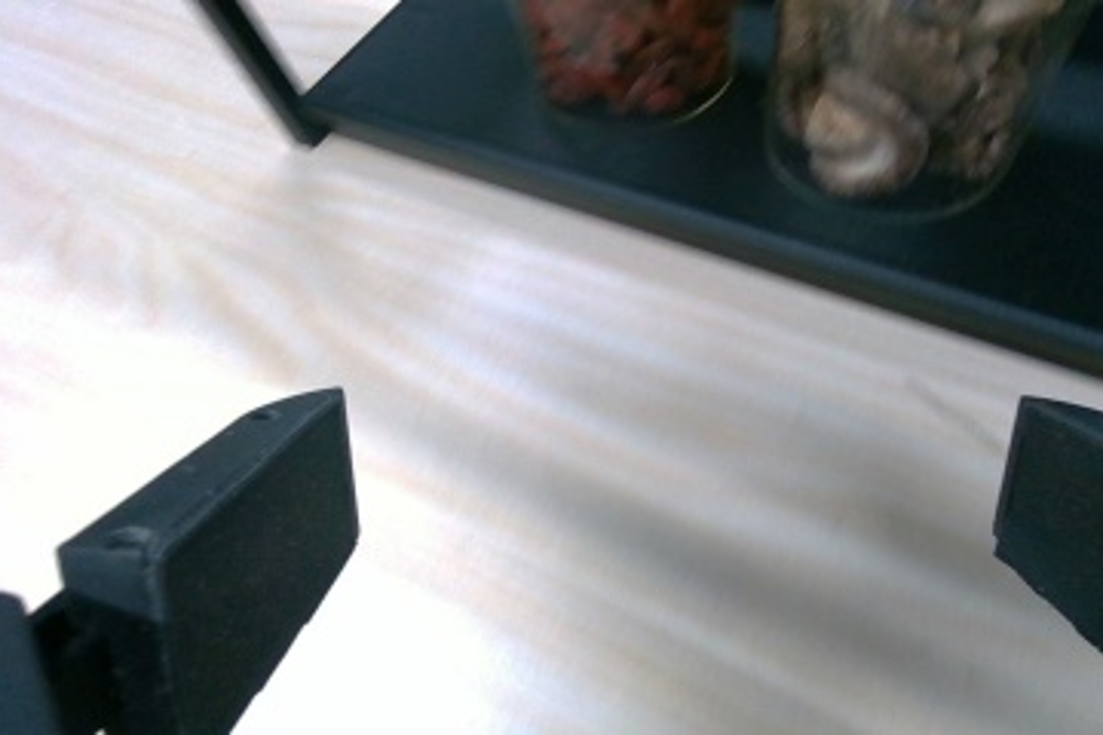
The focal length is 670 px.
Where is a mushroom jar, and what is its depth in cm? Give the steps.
Pixel: (908, 78)
Edges: (770, 107), (1030, 107)
Size in pixels = 1030 - 770 = 260 px
Actual size ~ 6.0 cm
Distance from the camera = focal length * actual size / size in pixels = 670 * 6.0 / 260 = 15.5 cm
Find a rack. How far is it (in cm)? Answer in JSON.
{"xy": [1092, 271], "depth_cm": 15.5}
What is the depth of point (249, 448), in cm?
7.2
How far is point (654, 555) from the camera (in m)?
0.149
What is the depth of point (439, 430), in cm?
17.1
